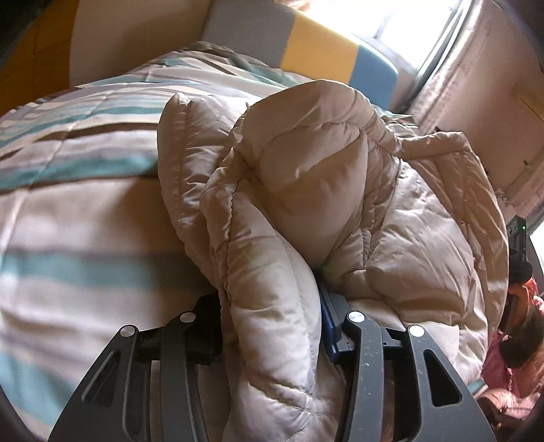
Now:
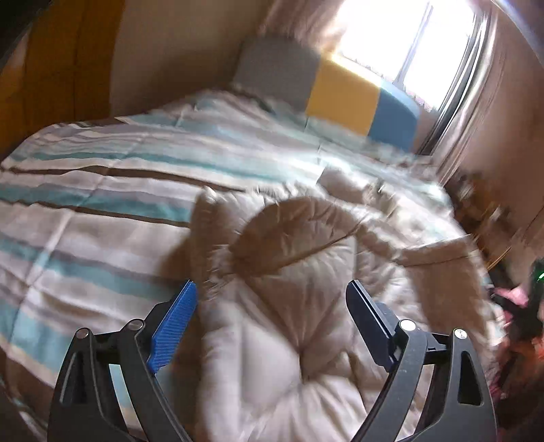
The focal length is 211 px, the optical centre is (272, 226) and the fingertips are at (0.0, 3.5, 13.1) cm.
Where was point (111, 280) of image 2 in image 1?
[75, 270]
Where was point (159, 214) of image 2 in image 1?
[131, 167]
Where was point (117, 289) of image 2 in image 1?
[84, 281]
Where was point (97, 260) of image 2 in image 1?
[56, 245]
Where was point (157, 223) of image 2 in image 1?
[130, 180]
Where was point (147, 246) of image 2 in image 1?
[118, 211]
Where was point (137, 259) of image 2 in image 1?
[107, 234]
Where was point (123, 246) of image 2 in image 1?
[87, 220]
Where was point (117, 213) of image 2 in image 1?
[78, 178]
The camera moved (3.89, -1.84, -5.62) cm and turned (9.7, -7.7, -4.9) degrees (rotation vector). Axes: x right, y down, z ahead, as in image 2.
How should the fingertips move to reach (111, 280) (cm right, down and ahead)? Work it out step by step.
Same point in image 1: (75, 270)
Lens distortion: too large to triangulate
Depth by eye: about 15.7 cm
Right of the camera: about -15.8 cm
Down from the camera: about 5.3 cm
From the fingertips = (right, down, depth) - fingertips = (-15.8, 5.3, 15.7) - (0.0, 3.5, 13.1) = (-15.8, 1.8, 2.6) cm
Between the fingers? no
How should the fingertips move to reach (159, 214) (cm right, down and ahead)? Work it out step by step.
Same point in image 1: (131, 167)
Lens distortion: too large to triangulate
Depth by eye: about 23.8 cm
Right of the camera: about -14.3 cm
Down from the camera: about -1.6 cm
From the fingertips = (right, down, depth) - fingertips = (-14.3, -1.6, 23.8) - (0.0, 3.5, 13.1) = (-14.3, -5.1, 10.7) cm
Between the fingers? no
